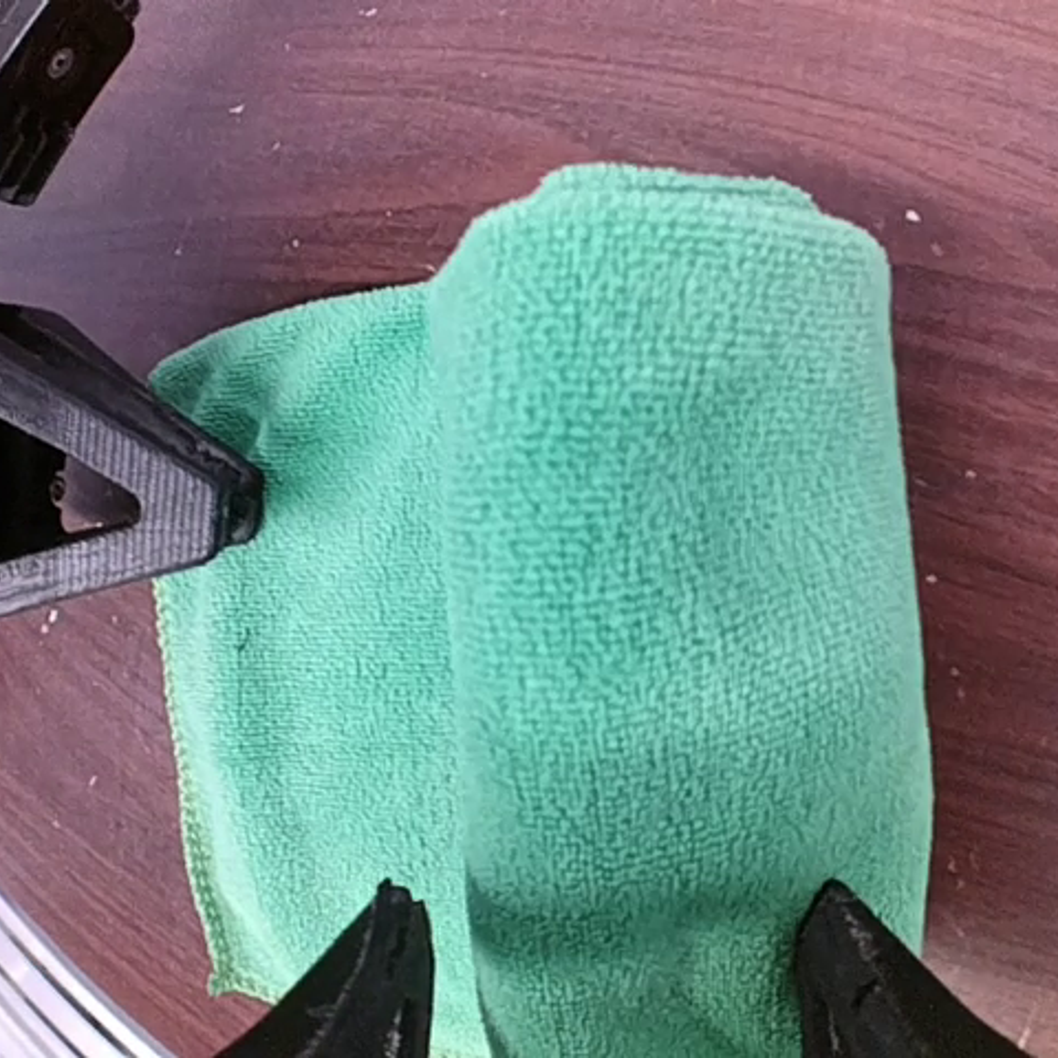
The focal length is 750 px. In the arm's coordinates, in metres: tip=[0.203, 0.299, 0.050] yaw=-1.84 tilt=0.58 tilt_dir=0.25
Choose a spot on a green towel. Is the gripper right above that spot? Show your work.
Green towel: pixel (556, 660)
Spot straight below the gripper: (611, 924)
Offset right in the image ≈ 0.001 m
Offset up in the image ≈ 0.040 m
Image right, in the arm's axes = (cos(yaw), sin(yaw)) = (cos(-1.84), sin(-1.84)) = (-0.266, -0.964)
Image up, in the arm's axes = (-sin(yaw), cos(yaw)) = (0.964, -0.266)
Move = offset right × image right + offset up × image up = 0.001 × (-0.266, -0.964) + 0.040 × (0.964, -0.266) = (0.038, -0.012) m
Goal = tip + move = (0.203, 0.299) + (0.038, -0.012) = (0.241, 0.287) m
Length of the move = √(0.038² + (-0.012)²) = 0.040 m
Lined up (within 0.02 m)? 0.040 ≥ 0.02, so no
